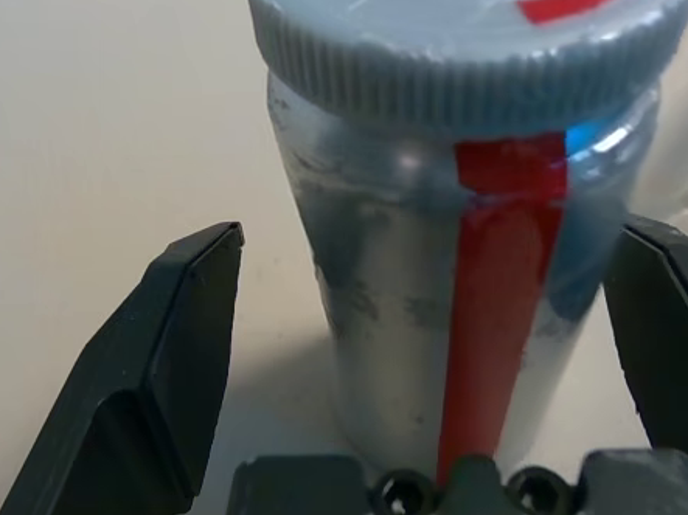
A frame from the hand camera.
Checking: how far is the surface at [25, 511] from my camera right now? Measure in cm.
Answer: 6.7
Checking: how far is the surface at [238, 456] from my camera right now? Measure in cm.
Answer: 16.2
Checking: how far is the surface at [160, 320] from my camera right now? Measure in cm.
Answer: 8.8
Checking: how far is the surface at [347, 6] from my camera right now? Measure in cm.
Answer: 5.9
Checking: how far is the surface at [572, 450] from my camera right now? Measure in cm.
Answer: 15.9
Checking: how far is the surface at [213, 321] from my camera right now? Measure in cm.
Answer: 10.6
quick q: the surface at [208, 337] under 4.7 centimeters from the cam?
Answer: no
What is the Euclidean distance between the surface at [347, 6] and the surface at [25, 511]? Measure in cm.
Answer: 6.2
